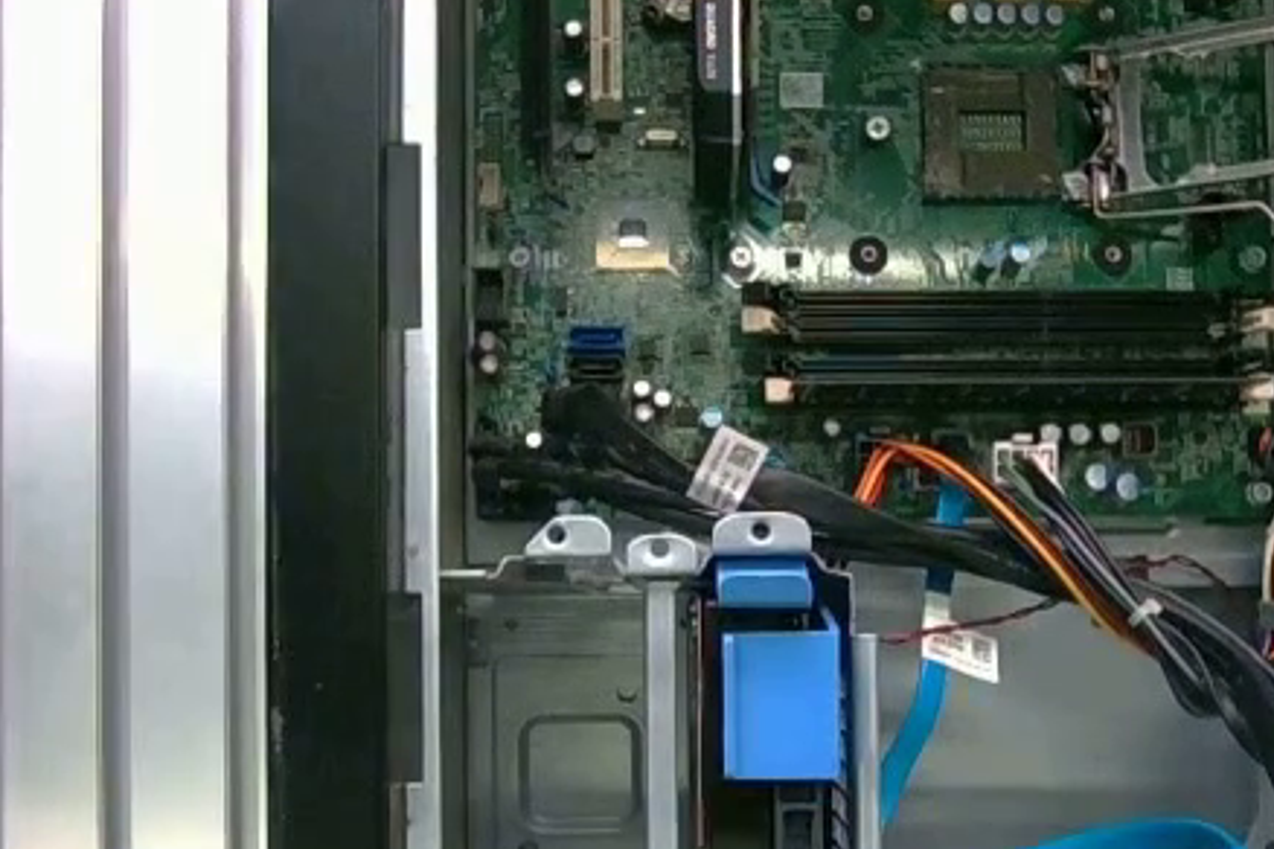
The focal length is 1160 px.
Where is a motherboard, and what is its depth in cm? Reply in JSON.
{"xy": [812, 181], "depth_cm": 35.0}
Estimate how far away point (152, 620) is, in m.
0.361
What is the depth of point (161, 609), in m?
0.361
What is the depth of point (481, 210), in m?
0.347
